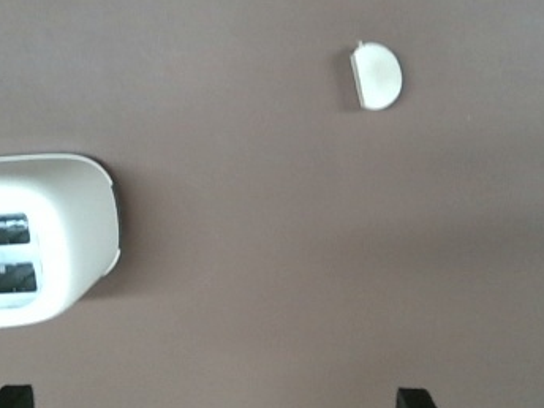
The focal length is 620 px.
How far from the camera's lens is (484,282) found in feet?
2.173

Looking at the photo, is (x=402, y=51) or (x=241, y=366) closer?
(x=402, y=51)

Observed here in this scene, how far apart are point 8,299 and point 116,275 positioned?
0.472ft

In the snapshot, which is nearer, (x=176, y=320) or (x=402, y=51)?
(x=402, y=51)

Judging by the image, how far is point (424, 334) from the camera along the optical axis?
0.674 m

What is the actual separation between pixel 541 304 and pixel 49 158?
0.543m

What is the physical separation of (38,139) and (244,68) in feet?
0.756

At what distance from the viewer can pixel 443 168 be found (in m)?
0.641

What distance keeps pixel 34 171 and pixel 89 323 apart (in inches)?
7.84

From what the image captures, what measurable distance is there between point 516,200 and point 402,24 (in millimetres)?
217

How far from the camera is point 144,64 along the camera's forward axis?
62.5 cm

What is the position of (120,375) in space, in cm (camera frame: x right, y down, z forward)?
(-17.1, 19.3, 68.7)

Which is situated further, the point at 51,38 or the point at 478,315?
the point at 478,315

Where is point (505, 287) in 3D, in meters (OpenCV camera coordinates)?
(0.249, 0.089, 0.663)

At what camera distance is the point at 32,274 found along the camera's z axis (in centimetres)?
55.5

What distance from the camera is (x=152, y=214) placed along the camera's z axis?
2.144ft

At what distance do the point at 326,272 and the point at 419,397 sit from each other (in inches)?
20.44

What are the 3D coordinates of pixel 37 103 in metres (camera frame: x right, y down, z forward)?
(-0.247, -0.106, 0.633)

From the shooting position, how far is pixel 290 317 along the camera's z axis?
672 mm

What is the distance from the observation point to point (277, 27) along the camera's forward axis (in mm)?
617

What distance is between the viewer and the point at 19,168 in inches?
22.89
